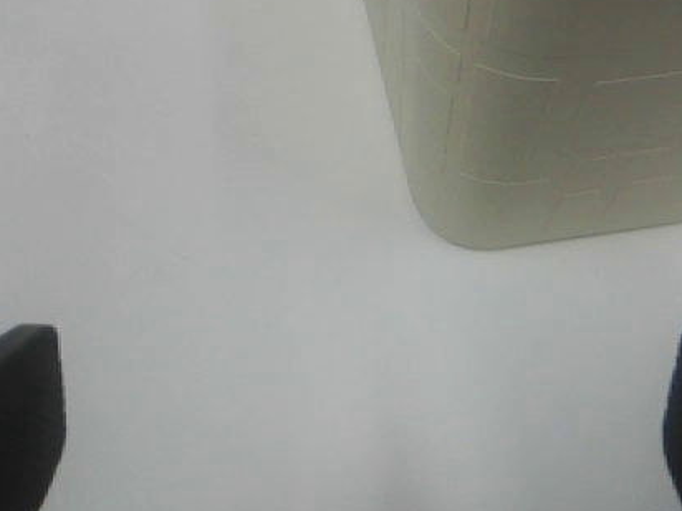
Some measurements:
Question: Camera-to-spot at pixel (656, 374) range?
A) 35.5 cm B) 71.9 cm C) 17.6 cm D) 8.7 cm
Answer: A

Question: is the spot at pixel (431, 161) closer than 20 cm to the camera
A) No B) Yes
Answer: A

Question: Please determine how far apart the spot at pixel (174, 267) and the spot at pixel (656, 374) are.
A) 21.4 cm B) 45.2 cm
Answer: A

